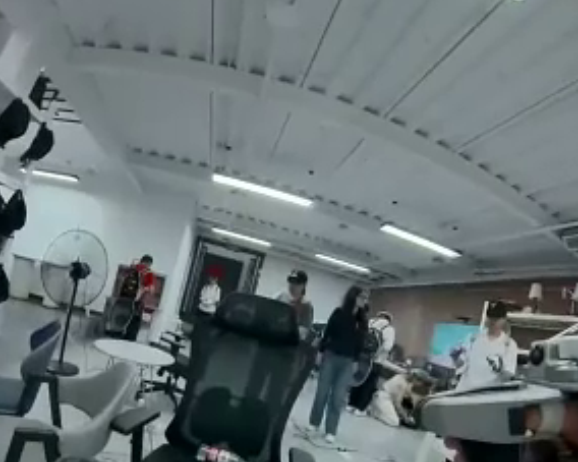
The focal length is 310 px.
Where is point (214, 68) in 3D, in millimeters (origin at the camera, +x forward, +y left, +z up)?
(2447, 556, 1358)

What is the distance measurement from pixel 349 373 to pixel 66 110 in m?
5.33

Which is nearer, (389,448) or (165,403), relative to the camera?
(165,403)

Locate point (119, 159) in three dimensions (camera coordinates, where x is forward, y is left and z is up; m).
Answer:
(3.924, 2.286, 1.089)

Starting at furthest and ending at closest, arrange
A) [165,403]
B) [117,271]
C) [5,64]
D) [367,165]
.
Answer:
[117,271] > [367,165] > [165,403] > [5,64]

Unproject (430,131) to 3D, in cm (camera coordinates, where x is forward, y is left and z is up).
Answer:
(273.4, -124.8, 90.9)

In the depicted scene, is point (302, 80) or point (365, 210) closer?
point (302, 80)

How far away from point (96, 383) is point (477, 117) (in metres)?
3.06

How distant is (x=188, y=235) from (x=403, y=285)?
371.1cm

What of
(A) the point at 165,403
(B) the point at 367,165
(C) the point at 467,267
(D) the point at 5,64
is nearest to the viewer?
(D) the point at 5,64

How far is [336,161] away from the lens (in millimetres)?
3622

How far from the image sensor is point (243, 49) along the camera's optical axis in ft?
7.52

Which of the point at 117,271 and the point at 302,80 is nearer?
the point at 302,80

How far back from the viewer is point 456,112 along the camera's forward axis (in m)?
2.42

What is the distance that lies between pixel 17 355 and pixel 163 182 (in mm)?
3202

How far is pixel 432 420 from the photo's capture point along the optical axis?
18.8 centimetres

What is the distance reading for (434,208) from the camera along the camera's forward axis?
4.03 meters

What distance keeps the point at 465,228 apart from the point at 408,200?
3.415 feet

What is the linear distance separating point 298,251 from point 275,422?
12.590 ft

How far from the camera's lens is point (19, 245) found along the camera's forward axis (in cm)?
392.7

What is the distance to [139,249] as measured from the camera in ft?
14.44

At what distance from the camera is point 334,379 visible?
2862mm

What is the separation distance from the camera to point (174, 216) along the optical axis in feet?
15.07
